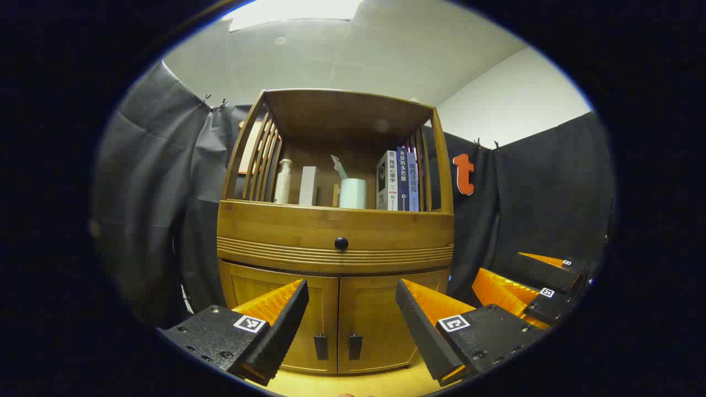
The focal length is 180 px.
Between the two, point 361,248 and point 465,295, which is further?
point 465,295

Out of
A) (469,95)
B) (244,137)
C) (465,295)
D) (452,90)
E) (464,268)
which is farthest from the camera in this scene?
(452,90)

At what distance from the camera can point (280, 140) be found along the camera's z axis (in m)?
0.737

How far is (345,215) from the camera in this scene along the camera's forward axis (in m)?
0.342

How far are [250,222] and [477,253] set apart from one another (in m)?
1.065

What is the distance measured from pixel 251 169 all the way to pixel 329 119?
0.361 metres

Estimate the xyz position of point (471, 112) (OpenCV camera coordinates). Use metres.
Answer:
(1.110, -0.927, 1.155)

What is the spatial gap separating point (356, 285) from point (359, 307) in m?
0.077

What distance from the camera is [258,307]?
8.3 cm

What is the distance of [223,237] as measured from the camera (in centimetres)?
30.1

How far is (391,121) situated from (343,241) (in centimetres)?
53.4

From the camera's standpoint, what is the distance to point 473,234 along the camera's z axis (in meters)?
0.787

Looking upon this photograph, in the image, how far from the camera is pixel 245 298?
304 mm

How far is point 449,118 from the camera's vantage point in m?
1.456

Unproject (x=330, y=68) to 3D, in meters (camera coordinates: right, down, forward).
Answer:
(-0.217, -1.547, 1.318)

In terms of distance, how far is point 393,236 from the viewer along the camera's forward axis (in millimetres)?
346

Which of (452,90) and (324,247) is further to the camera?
(452,90)

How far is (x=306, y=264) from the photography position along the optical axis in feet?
1.034

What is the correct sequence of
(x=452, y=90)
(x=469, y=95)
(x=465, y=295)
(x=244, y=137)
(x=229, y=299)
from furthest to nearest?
(x=452, y=90)
(x=469, y=95)
(x=465, y=295)
(x=244, y=137)
(x=229, y=299)

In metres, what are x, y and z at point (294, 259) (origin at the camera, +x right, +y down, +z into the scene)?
(-0.112, 0.131, 0.314)

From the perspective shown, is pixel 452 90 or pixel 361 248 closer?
pixel 361 248

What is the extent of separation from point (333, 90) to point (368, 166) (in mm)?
410

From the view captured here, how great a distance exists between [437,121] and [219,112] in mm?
1085
